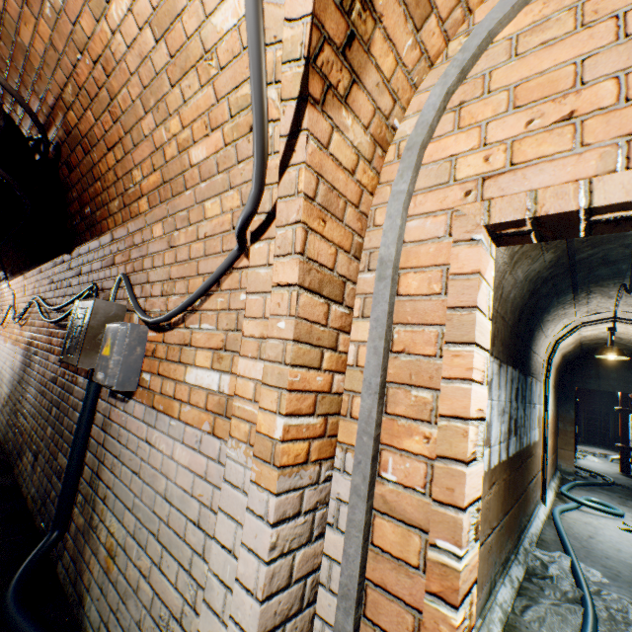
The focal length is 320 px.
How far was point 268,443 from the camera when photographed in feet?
3.06

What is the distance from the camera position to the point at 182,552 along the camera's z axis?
1368 mm

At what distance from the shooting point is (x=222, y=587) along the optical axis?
1026mm

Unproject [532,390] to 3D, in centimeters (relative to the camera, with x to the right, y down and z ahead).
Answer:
(286, 98, 417)

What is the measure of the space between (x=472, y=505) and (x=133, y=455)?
70.6 inches

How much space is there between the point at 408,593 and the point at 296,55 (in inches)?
61.7

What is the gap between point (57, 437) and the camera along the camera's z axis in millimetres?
2838

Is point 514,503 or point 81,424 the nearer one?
point 81,424

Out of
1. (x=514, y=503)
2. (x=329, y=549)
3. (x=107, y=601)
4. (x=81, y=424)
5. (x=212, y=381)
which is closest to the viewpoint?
(x=329, y=549)

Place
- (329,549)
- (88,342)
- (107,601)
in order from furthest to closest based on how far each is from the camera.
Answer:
(88,342) → (107,601) → (329,549)

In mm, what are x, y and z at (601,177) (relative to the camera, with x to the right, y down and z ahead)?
(704, -342, 778)

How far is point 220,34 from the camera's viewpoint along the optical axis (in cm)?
128

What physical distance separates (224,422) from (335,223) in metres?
0.93

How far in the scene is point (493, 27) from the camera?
1.04 metres

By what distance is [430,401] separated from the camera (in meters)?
0.95

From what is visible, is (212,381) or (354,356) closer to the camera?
(354,356)

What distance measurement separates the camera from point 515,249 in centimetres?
228

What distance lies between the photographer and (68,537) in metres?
2.20

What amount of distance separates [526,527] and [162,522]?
13.7 ft

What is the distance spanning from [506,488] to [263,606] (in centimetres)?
279

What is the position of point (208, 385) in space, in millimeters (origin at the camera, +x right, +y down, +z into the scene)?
(-498, 324, 1469)

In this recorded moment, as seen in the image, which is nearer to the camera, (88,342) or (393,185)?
(393,185)

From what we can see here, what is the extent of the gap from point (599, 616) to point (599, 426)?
773 inches
